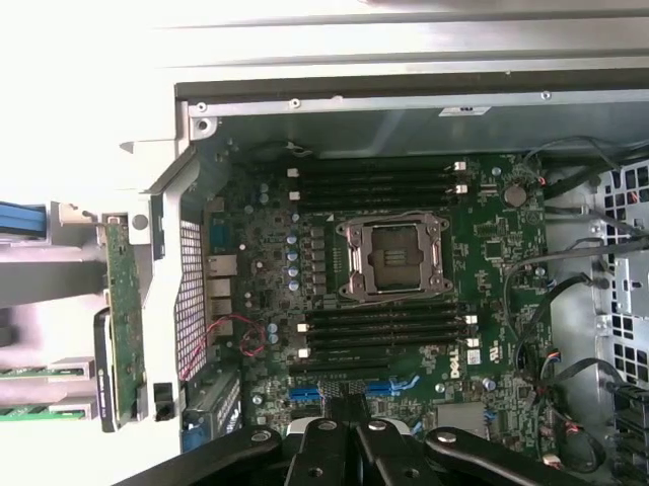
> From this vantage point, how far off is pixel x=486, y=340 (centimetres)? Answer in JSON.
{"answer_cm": 36.2}
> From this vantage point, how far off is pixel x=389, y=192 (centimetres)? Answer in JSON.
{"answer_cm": 36.1}
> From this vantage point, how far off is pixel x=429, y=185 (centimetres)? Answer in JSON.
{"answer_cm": 36.1}
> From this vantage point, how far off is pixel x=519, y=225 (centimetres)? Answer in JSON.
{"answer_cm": 36.5}
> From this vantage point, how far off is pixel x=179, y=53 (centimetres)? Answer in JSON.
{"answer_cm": 38.2}
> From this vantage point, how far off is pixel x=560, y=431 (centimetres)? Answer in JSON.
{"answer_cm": 36.0}
